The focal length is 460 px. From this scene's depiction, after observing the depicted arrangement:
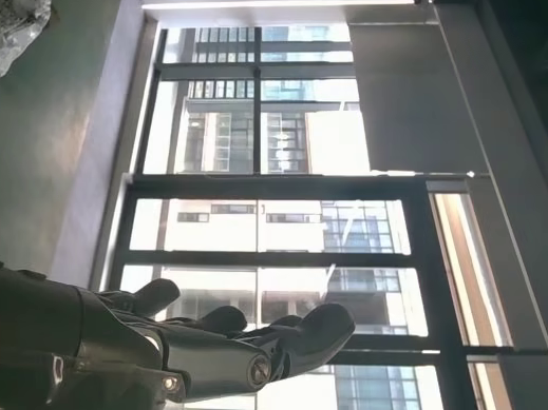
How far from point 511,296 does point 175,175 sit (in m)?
2.355

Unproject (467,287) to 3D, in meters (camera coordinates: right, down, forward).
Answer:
(1.235, 0.531, 3.067)

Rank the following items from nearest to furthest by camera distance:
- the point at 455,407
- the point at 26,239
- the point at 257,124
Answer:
the point at 26,239 < the point at 455,407 < the point at 257,124

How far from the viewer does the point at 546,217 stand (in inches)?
113.80

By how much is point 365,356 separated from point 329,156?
1.496m

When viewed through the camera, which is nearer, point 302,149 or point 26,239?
point 26,239

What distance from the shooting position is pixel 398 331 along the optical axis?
2.928m

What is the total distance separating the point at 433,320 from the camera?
2.940 meters

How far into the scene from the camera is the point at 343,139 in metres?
3.649

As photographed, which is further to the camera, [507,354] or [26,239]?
[507,354]

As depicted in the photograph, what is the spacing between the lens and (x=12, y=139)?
1.962 ft

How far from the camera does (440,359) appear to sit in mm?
2827

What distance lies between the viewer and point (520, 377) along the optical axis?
2.737 m

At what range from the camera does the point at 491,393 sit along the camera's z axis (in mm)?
2737

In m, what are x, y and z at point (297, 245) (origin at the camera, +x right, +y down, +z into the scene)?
(0.153, 0.278, 3.199)

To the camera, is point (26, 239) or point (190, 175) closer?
point (26, 239)

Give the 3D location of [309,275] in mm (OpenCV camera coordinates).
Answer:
(233, 476, 3110)

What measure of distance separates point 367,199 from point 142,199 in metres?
1.660

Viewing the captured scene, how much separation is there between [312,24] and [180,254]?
2.399m

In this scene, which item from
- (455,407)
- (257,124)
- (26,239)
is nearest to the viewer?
(26,239)

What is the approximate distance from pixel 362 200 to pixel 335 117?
0.799m

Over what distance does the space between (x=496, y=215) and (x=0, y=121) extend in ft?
10.602

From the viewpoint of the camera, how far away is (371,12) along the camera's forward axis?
4025 millimetres
